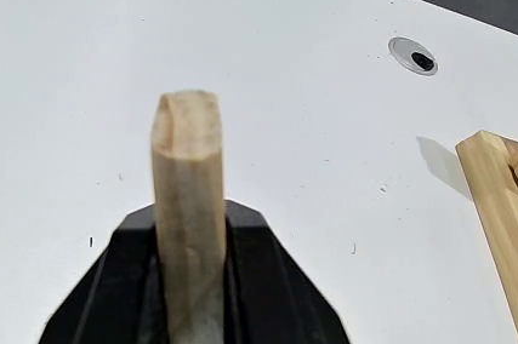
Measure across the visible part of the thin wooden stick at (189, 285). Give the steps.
Real size ≈ 1.1 cm
Edges: (164, 287), (221, 284)
Size in the image = √((221 - 164)² + (287 - 284)²) = 57 px
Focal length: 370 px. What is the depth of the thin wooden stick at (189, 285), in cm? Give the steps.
Distance from the camera = focal length · real size / size in the image = 370 · 1.1 / 57 = 7.1 cm
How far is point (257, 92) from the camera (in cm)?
30.9
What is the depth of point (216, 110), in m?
0.072
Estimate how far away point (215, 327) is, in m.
0.077
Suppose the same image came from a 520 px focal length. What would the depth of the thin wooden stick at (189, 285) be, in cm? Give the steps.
Distance from the camera = focal length · real size / size in the image = 520 · 1.1 / 57 = 10.0 cm
